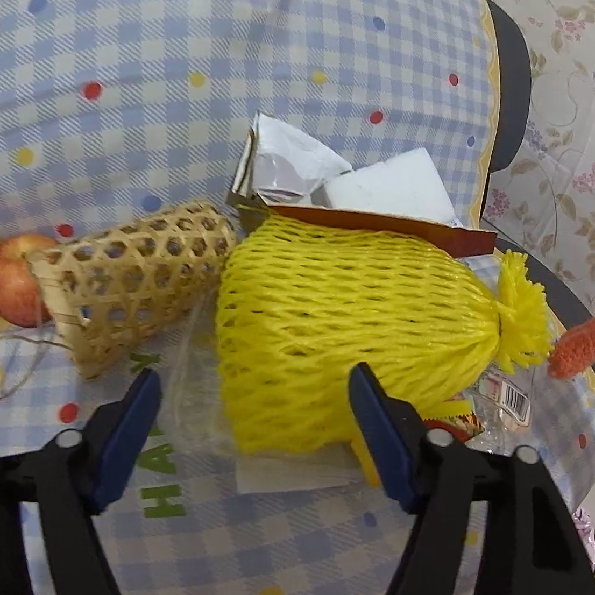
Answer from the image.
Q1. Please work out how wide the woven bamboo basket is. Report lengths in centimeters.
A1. 7.0 centimetres

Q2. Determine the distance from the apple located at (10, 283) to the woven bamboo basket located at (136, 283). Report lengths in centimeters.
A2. 11.6 centimetres

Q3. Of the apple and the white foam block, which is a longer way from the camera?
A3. The white foam block

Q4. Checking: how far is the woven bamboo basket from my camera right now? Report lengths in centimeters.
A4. 17.5 centimetres

